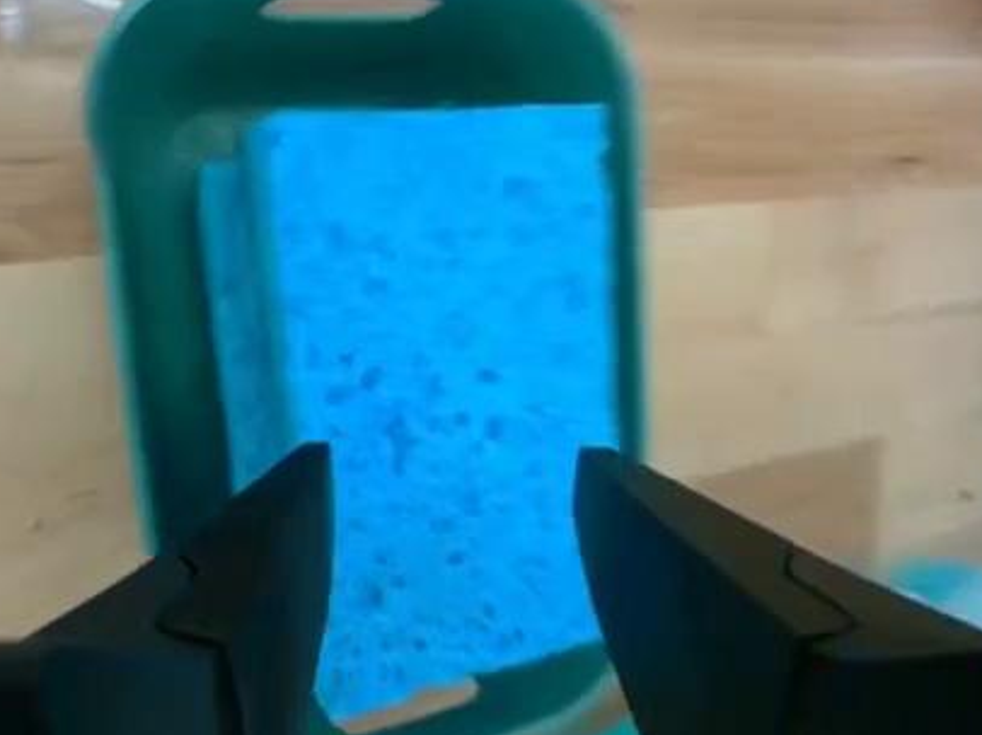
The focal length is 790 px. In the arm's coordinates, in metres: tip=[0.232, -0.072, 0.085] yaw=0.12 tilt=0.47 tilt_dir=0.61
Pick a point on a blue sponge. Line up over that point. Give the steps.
Blue sponge: at (436, 359)
Going straight down, the gripper lands at: (388, 434)
Gap right in the image ≈ 0.009 m
Gap up in the image ≈ 0.013 m
Image right, in the arm's axes = (cos(yaw), sin(yaw)) = (cos(0.12), sin(0.12)) = (0.993, 0.120)
Image up, in the arm's axes = (-sin(yaw), cos(yaw)) = (-0.120, 0.993)
Move = gap right × image right + gap up × image up = 0.009 × (0.993, 0.120) + 0.013 × (-0.120, 0.993) = (0.007, 0.014) m
Target = tip + move = (0.232, -0.072) + (0.007, 0.014) = (0.239, -0.058) m
Distance to move = √(0.007² + 0.014²) = 0.016 m
Lined up to begin with (within 0.02 m)? 0.016 < 0.02, so yes
